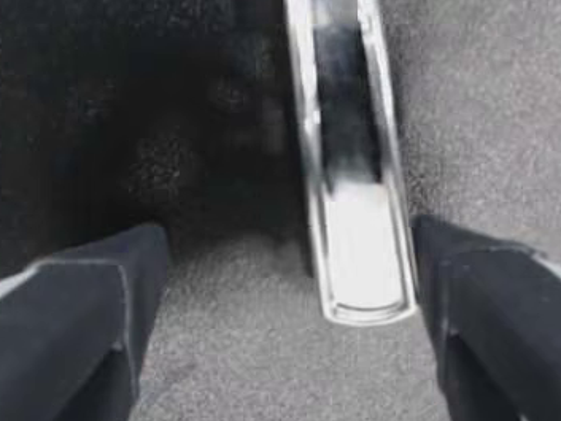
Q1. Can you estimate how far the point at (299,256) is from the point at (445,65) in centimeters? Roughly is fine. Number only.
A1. 4

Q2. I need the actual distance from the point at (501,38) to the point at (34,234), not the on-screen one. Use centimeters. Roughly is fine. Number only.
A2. 8

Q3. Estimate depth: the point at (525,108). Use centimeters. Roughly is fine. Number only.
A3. 16

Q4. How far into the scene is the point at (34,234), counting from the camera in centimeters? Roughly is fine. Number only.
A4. 16

